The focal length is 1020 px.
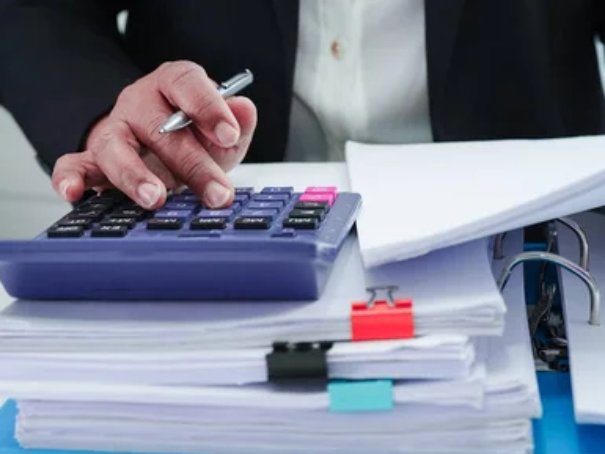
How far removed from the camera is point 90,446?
1.65 feet

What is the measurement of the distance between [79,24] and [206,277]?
53 centimetres

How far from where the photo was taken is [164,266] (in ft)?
1.60

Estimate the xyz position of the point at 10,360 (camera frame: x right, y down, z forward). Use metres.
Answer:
(-0.14, 0.07, 0.49)

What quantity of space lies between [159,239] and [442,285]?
0.14m

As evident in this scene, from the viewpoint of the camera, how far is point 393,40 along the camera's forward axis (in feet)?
3.19

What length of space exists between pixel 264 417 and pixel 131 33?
2.34ft

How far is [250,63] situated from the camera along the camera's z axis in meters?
1.00

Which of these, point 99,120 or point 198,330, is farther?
point 99,120

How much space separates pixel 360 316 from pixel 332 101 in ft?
1.79

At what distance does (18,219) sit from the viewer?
191 centimetres

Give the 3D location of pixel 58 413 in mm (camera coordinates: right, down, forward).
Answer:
(-120, 92, 498)

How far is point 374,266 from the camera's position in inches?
20.5

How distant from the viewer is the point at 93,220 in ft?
1.83

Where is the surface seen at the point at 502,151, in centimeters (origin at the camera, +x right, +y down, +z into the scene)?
(13, -5, 69)

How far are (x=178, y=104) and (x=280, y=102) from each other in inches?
12.9

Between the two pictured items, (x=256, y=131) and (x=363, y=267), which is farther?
(x=256, y=131)

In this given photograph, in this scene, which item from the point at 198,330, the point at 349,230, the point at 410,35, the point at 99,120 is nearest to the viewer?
the point at 198,330

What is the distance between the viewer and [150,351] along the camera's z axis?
0.49 m

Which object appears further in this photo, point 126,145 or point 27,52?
point 27,52

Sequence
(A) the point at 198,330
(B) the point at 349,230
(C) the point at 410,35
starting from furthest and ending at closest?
(C) the point at 410,35 → (B) the point at 349,230 → (A) the point at 198,330

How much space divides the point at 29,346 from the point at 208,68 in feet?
1.96

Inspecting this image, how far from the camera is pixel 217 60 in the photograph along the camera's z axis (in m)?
1.03
